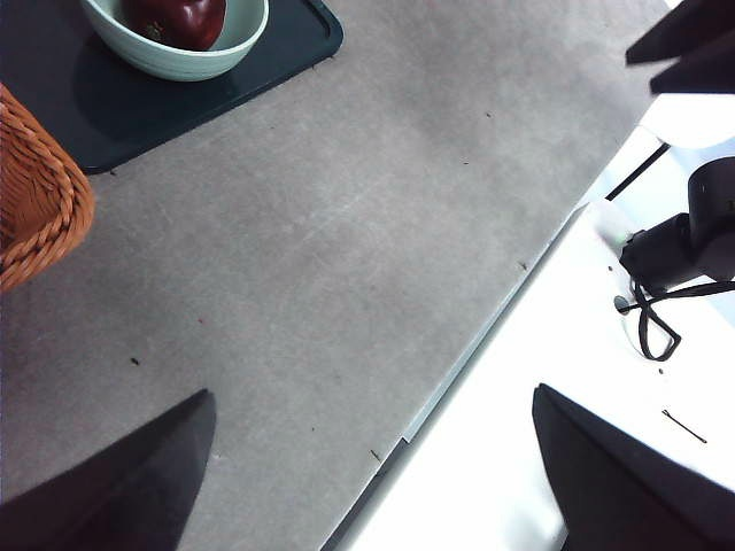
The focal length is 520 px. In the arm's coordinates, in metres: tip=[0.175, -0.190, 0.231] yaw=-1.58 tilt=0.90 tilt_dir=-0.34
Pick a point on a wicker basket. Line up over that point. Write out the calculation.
Wicker basket: at (47, 200)
Going straight down, the gripper lands at: (236, 488)
Error right in the image ~ -0.117 m
Error up in the image ~ 0.123 m
Image right, in the arm's axes = (cos(yaw), sin(yaw)) = (cos(-1.58), sin(-1.58)) = (-0.009, -1.000)
Image up, in the arm's axes = (-sin(yaw), cos(yaw)) = (1.000, -0.009)
Move = error right * image right + error up * image up = -0.117 * (-0.009, -1.000) + 0.123 * (1.000, -0.009) = (0.124, 0.116) m
Goal = tip + move = (0.175, -0.190) + (0.124, 0.116) = (0.299, -0.074) m
Length of the move = sqrt(0.124**2 + 0.116**2) = 0.170 m
Lined up to begin with (within 0.02 m)? 0.170 >= 0.02, so no
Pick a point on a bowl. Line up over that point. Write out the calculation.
Bowl: at (108, 20)
Going straight down, the gripper lands at: (236, 488)
Error right in the image ~ -0.114 m
Error up in the image ~ 0.241 m
Image right, in the arm's axes = (cos(yaw), sin(yaw)) = (cos(-1.58), sin(-1.58)) = (-0.009, -1.000)
Image up, in the arm's axes = (-sin(yaw), cos(yaw)) = (1.000, -0.009)
Move = error right * image right + error up * image up = -0.114 * (-0.009, -1.000) + 0.241 * (1.000, -0.009) = (0.242, 0.112) m
Goal = tip + move = (0.175, -0.190) + (0.242, 0.112) = (0.417, -0.078) m
Length of the move = sqrt(0.242**2 + 0.112**2) = 0.267 m
Lined up to begin with (within 0.02 m)? 0.267 >= 0.02, so no
